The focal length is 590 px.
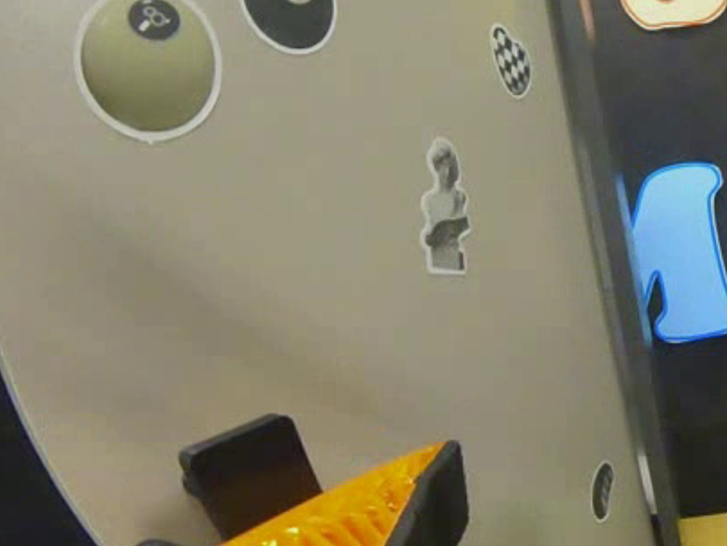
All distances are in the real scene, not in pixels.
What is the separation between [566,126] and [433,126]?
0.485ft

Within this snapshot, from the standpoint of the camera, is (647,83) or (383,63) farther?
(647,83)

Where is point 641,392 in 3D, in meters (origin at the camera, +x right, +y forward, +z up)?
(0.184, 0.354, -0.099)

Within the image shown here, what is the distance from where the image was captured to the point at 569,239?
32.7 cm

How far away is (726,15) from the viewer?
2.085ft

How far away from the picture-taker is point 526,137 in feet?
0.988

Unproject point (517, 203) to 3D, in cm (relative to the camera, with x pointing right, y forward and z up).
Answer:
(8.0, 28.8, 4.1)

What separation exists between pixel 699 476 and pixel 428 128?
0.792 metres

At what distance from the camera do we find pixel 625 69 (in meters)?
0.713

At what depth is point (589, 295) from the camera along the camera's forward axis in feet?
1.114

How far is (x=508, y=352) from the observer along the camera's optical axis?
0.265 metres

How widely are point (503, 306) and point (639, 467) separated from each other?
22.4 cm

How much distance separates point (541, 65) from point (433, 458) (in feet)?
0.934

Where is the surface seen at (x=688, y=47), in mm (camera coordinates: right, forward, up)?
(450, 668, 376)

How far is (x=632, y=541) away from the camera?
346 mm

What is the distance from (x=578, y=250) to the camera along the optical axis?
0.336 meters

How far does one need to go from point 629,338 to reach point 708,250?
44.7 centimetres

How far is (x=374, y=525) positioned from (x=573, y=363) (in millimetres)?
232

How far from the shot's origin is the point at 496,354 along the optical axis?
10.09 inches
